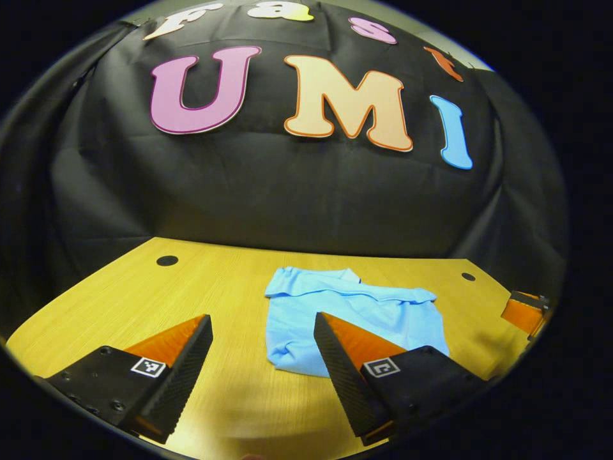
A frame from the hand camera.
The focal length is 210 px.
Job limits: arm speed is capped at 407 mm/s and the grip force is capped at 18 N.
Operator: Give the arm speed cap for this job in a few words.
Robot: 407 mm/s
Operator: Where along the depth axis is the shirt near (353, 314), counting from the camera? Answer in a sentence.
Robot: The range from the camera to the shirt near (353, 314) is 30.8 cm.
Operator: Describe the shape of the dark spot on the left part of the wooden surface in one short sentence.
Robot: It is round, appearing as an oval from this angle.
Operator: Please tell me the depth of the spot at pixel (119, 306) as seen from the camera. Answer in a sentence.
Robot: In this image, the depth of the spot at pixel (119, 306) is roughly 20.6 cm.
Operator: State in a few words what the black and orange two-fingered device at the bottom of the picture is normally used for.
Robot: Grasping and holding objects
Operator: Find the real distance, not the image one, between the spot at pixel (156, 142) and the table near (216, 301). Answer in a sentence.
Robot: A straight line from the spot at pixel (156, 142) to the table near (216, 301) would be 47.4 cm long.
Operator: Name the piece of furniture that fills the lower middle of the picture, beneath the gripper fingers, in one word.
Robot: Table
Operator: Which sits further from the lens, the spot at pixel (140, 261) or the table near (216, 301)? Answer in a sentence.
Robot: Between the spot at pixel (140, 261) and the table near (216, 301), the one that lies farther from the camera is the spot at pixel (140, 261).
